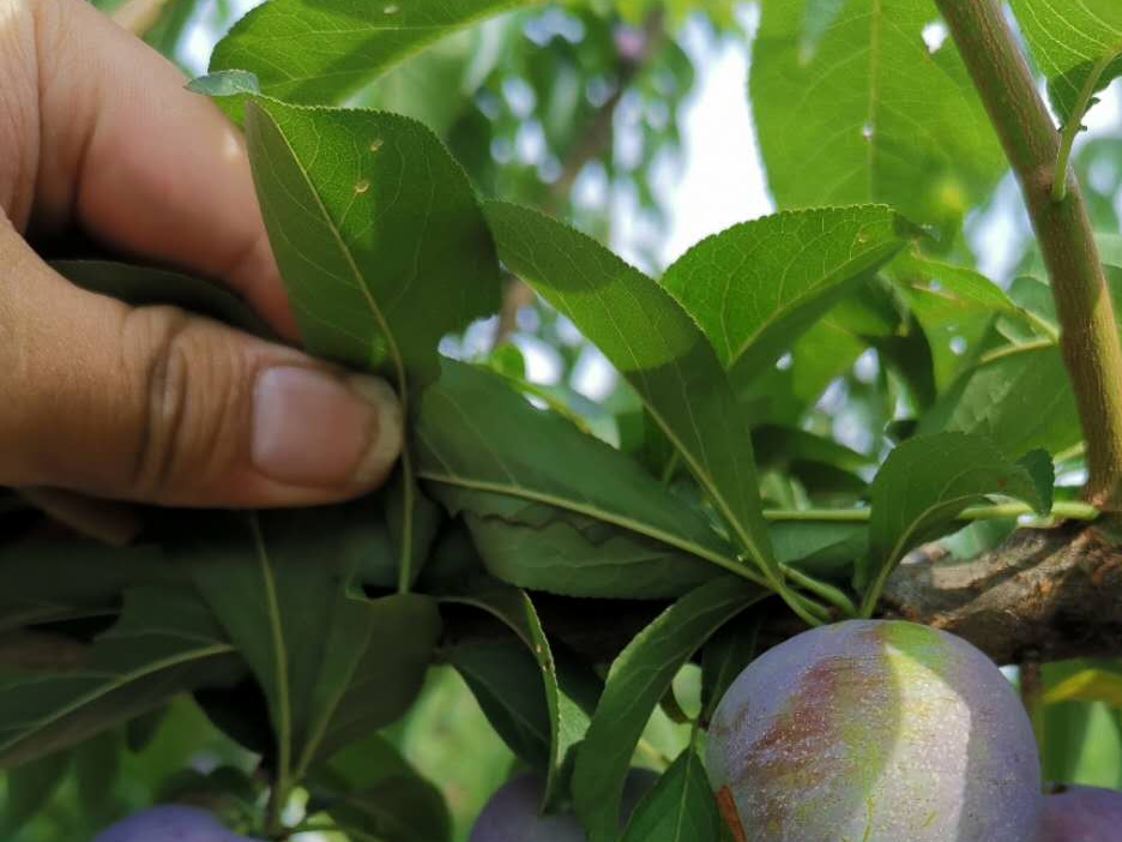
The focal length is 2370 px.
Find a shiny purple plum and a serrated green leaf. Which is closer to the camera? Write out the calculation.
Shiny purple plum: pixel (878, 783), depth ≈ 29.4 cm
Serrated green leaf: pixel (647, 361), depth ≈ 32.4 cm
Depths: 29.4 < 32.4
Answer: shiny purple plum
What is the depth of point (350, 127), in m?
0.303
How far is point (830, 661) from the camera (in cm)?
30.3
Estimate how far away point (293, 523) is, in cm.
37.3
